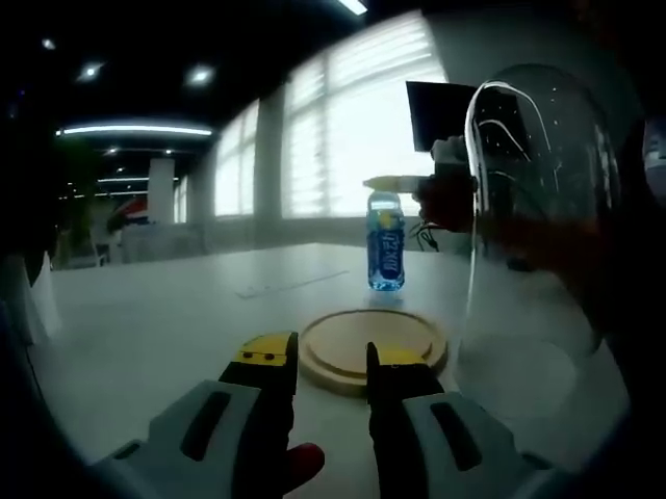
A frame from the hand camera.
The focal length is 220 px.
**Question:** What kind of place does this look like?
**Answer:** An indoor office or lab space

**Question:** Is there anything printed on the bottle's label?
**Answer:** Yes, the blue label has large, light-coloured characters on it.

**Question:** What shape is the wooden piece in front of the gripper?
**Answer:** It is a flat, round disc with a raised inner circle.

**Question:** What is the distance between the camera and the table seen at [168, 312]? A rough figure will do.
**Answer:** Maybe 29cm.

